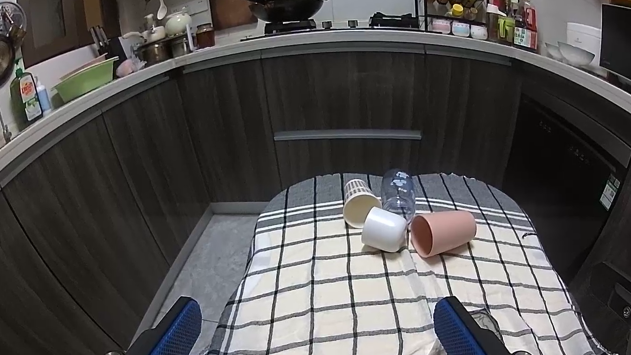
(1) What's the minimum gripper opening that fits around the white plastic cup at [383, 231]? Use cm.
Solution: 7.0 centimeters
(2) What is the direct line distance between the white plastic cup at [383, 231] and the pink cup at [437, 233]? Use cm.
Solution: 9.0 centimeters
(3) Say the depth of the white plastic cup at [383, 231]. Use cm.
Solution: 46.1 centimeters
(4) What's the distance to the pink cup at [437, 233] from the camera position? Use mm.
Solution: 432 millimeters
